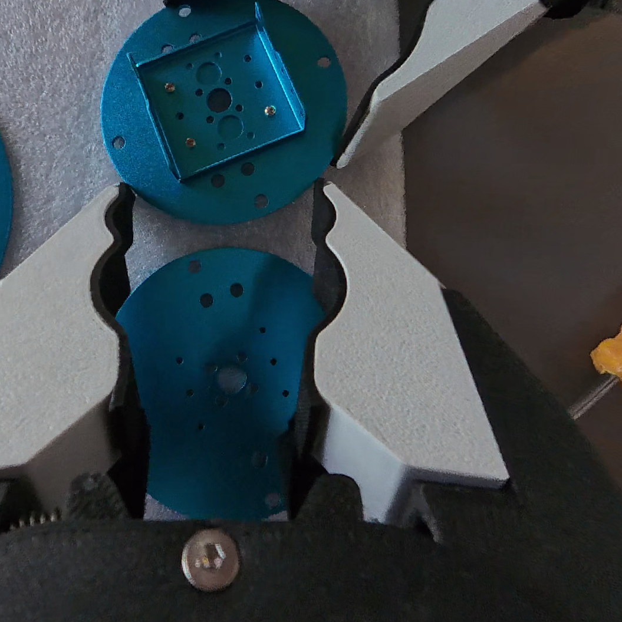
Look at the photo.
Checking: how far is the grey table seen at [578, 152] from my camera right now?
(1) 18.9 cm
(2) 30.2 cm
(1)
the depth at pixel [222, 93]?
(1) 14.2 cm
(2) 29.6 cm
(1)
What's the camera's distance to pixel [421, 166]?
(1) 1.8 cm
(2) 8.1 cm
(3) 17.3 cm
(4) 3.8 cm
(3)
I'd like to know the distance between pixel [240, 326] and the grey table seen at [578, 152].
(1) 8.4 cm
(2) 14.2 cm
(2)
